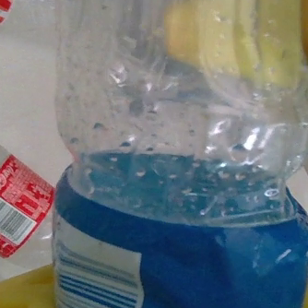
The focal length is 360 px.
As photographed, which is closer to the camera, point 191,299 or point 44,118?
point 191,299

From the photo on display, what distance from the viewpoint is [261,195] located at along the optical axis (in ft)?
0.208

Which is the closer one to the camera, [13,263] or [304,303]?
[304,303]

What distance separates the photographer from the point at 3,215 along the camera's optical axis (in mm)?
246

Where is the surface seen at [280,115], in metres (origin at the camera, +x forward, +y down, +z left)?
(0.064, -0.007, -0.022)

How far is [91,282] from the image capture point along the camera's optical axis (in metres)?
0.064

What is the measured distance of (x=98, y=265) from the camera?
6.2cm

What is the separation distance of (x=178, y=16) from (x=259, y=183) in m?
0.033

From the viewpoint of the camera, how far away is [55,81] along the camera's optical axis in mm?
373

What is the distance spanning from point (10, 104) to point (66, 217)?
0.970 feet

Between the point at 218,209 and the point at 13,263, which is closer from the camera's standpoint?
the point at 218,209

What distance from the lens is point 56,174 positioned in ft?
1.123

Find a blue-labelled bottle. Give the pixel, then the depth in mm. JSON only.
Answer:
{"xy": [178, 290], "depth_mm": 58}

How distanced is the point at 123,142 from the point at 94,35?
22 millimetres

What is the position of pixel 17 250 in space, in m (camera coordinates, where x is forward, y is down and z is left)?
(0.258, 0.067, 0.096)

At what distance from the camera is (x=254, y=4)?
60mm

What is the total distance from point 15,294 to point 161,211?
3.7cm

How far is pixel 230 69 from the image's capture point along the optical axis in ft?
0.203
